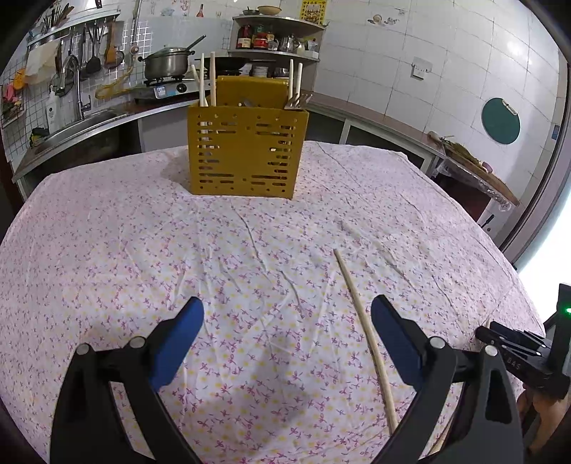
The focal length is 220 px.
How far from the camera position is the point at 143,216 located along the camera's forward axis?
248 mm

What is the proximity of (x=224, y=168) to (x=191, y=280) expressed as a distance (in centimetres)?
15.9

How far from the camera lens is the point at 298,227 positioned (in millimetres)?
281

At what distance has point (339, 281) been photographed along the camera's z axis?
22.7cm

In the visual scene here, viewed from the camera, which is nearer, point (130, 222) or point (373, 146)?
point (130, 222)

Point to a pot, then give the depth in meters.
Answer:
(166, 66), 0.739 meters

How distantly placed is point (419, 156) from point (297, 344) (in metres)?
1.144

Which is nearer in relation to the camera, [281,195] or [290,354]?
[290,354]

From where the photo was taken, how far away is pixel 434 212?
372 millimetres

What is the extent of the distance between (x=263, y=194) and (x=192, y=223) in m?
0.113

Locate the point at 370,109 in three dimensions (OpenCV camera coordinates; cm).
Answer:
(65.6, -97.1, 141.9)

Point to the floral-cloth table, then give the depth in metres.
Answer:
[107, 250], 0.198 metres

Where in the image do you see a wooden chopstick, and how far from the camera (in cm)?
(360,314), 19.9 cm

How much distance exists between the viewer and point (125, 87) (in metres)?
0.849

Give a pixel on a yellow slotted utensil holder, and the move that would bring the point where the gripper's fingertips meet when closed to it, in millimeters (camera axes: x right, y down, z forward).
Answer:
(246,154), offset (-51, -140, 142)

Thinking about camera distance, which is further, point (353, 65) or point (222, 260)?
point (353, 65)

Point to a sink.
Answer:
[71, 125]

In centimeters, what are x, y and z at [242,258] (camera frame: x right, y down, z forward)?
(-4.7, 2.5, 23.1)

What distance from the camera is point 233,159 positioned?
276mm

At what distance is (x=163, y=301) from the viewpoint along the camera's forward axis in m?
0.176

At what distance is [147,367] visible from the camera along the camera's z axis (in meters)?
0.057

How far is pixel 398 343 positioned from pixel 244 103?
0.312m
